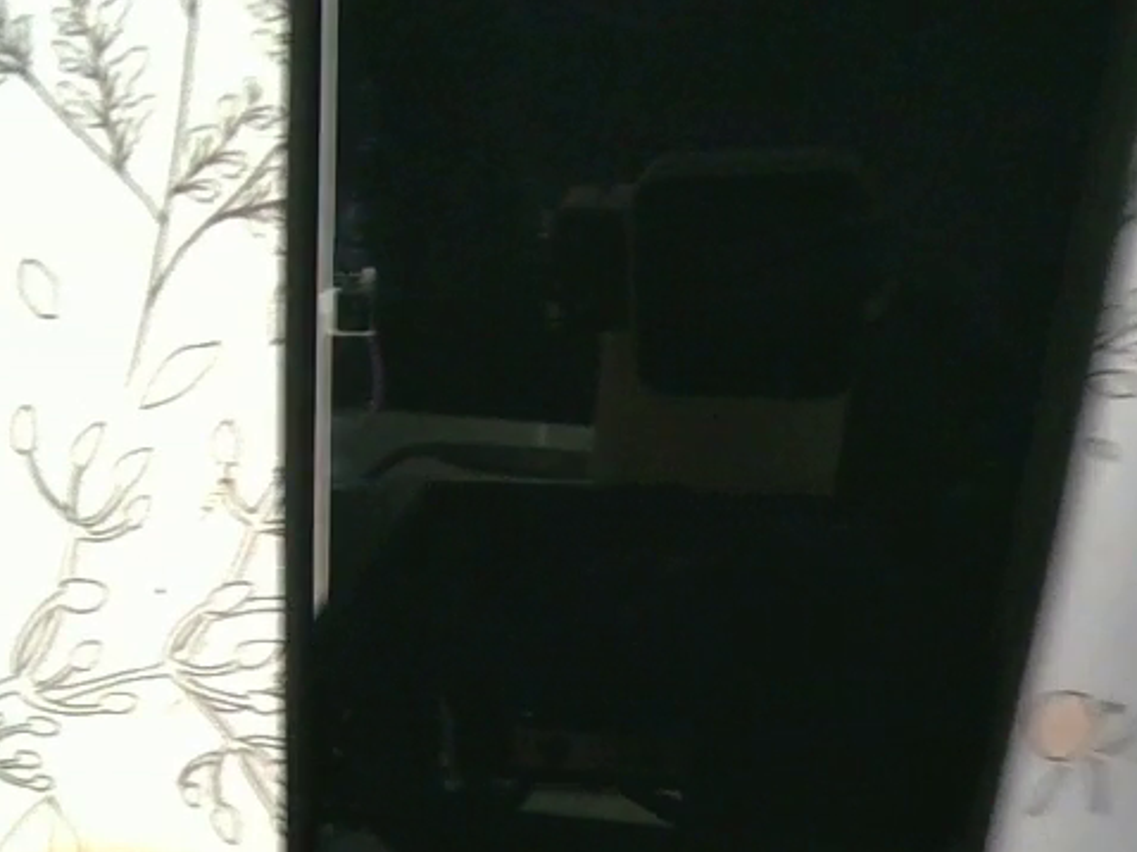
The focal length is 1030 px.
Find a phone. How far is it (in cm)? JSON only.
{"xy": [707, 227], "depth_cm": 10.2}
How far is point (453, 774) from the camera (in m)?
0.122
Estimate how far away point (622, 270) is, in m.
0.104
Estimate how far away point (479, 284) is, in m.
0.105
